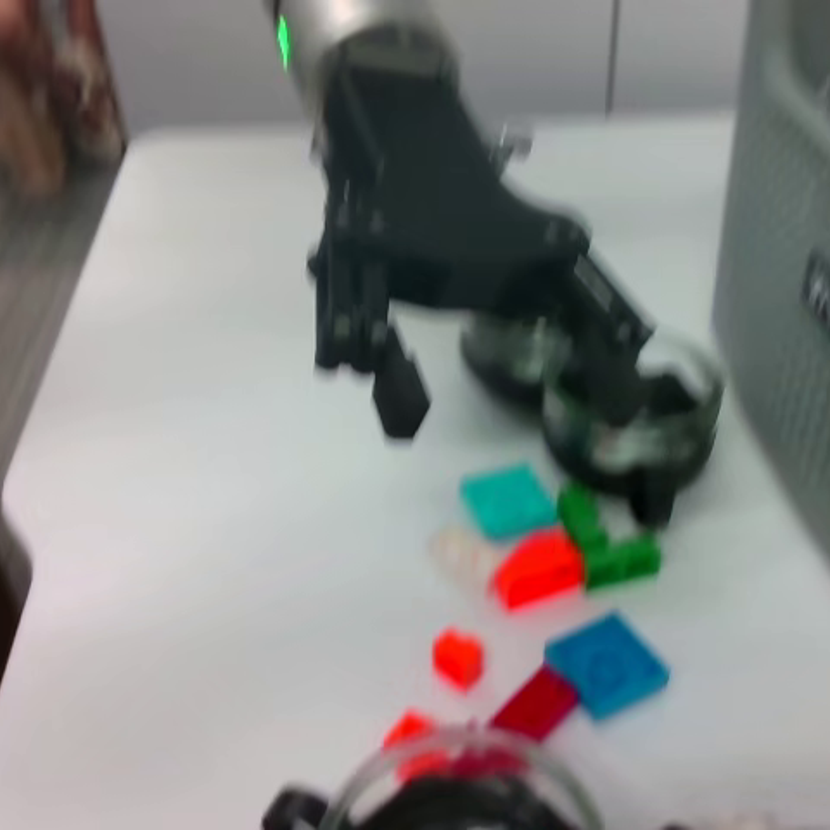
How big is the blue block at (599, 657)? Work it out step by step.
True span ≈ 3.2 cm
Edges: (577, 631), (636, 701)
Apparent span = sqrt((636 - 577)^2 + (701 - 631)^2) = 92 px
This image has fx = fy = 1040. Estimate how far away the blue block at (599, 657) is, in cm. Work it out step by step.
Distance = focal length * true span / apparent span = 1040 * 3.2 / 92 = 36.2 cm
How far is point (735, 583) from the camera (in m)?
0.408
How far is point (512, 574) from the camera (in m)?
0.389
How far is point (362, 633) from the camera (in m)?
0.385
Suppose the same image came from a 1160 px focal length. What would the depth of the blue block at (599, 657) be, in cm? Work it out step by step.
Distance = focal length * true span / apparent span = 1160 * 3.2 / 92 = 40.3 cm
